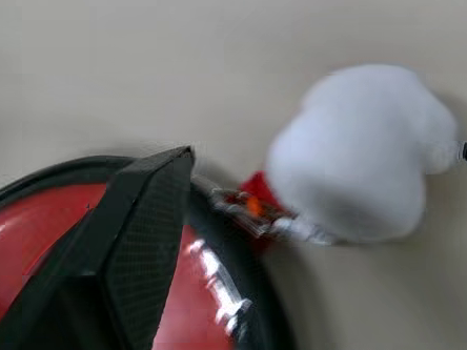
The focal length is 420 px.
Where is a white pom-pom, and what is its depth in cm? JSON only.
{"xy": [360, 152], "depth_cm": 12.7}
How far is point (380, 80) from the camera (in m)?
0.139
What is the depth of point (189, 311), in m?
0.148
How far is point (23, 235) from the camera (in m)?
0.177
